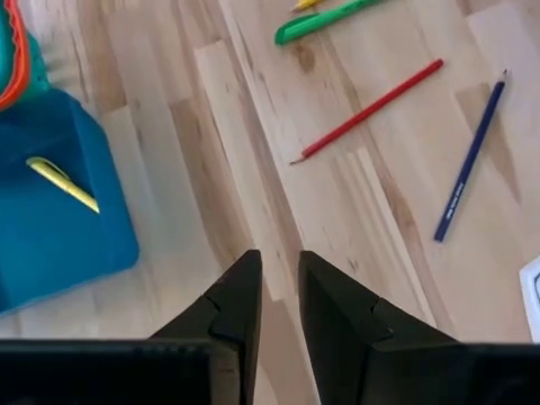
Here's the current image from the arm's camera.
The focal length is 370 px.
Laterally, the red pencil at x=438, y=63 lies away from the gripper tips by 171 mm right.
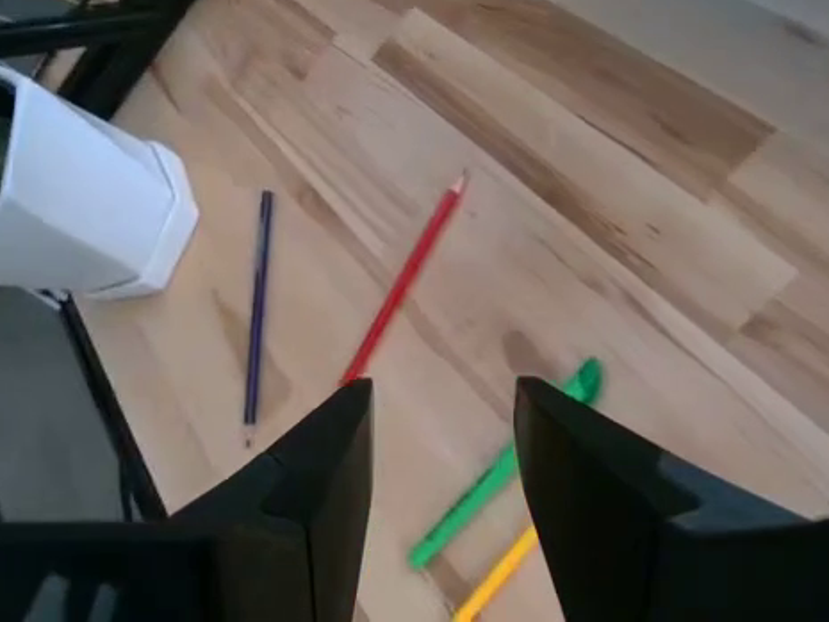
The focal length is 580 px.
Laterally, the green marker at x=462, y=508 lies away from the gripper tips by 22 mm right.
